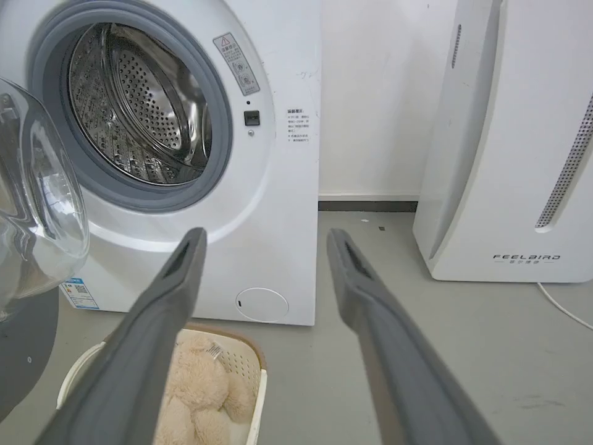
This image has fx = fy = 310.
**Question:** What's nearer the camera in this picture, the spot at pixel (449, 180) or the spot at pixel (175, 23)? Return JSON.
**Answer:** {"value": "spot at pixel (175, 23)"}

**Question:** The spot at pixel (183, 102) vs the spot at pixel (172, 423): is the first one farther from the camera? Return JSON.
**Answer:** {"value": true}

**Question:** i need the depth for the spot at pixel (538, 319)
In cm, please. Return JSON.
**Answer:** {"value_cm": 73.1}

**Question:** From the camera, how far is the spot at pixel (508, 269) in cm? Return JSON.
**Answer:** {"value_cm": 77.8}

**Question:** Please report the distance between the lens and the spot at pixel (248, 70). In cm, please. Return JSON.
**Answer:** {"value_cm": 40.3}

**Question:** Estimate the real-world distance between the spot at pixel (183, 102) and the spot at pixel (248, 70). In cm, please. Return JSON.
**Answer:** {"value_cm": 47.6}

**Question:** Estimate the true distance between the spot at pixel (175, 23) and the spot at pixel (538, 319). In cm, please. Return JSON.
**Answer:** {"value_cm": 91.9}

**Question:** If you stretched a string from the spot at pixel (508, 269) straight to the spot at pixel (449, 180), how long would it be in cm? Return JSON.
**Answer:** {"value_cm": 27.9}

